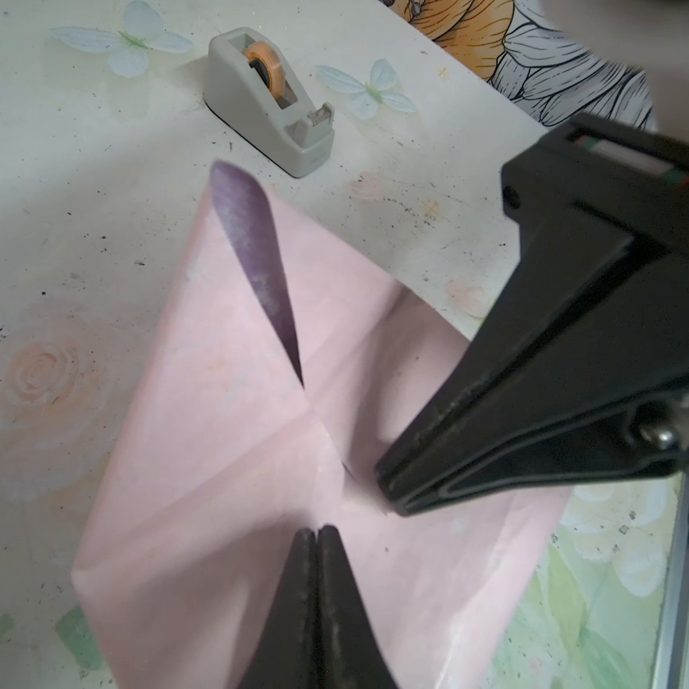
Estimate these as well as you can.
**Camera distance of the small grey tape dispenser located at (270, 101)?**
approximately 316 mm

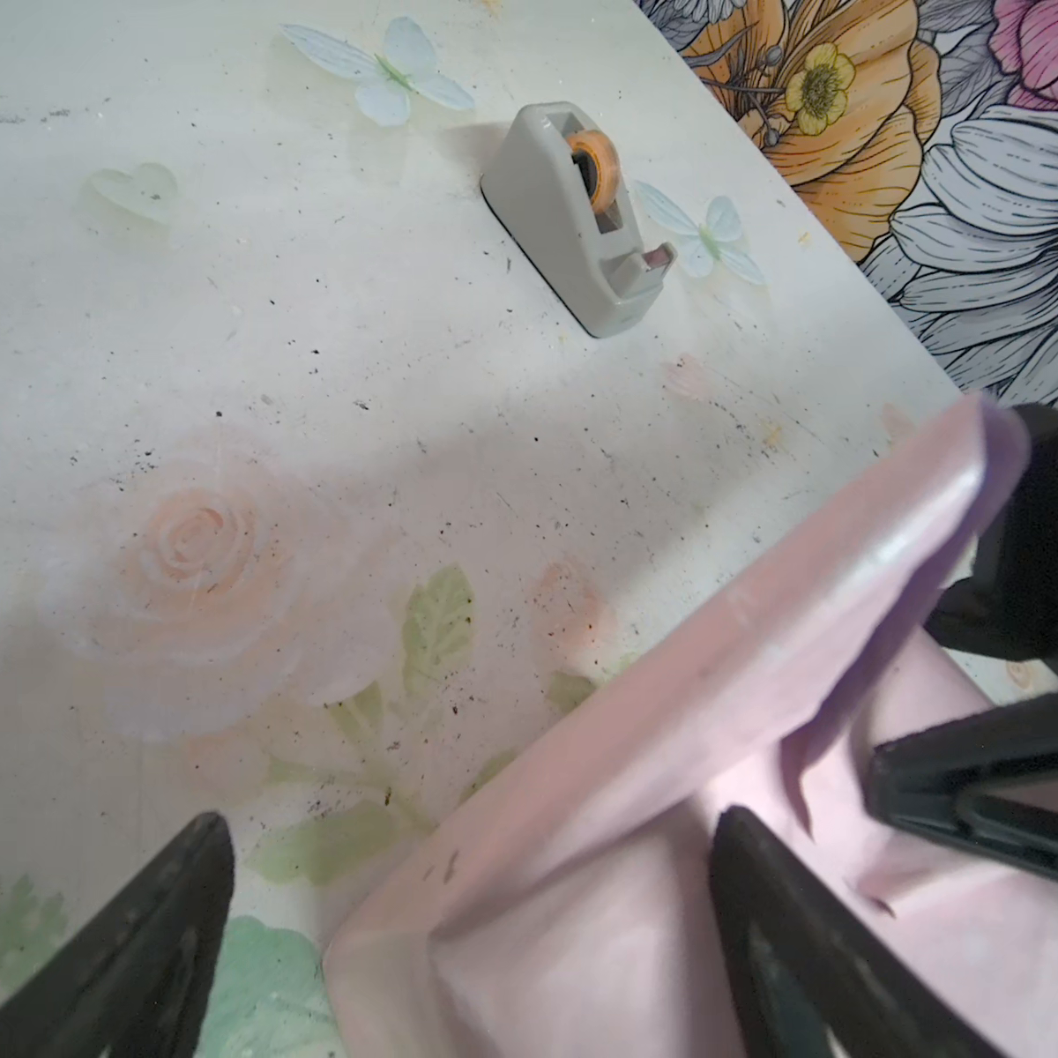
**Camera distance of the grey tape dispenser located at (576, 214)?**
approximately 317 mm

